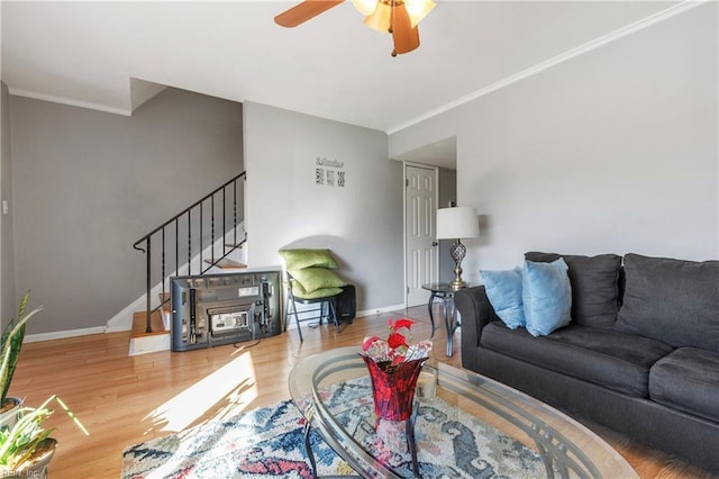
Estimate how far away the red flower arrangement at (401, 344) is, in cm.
131.2
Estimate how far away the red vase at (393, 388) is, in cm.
127.1
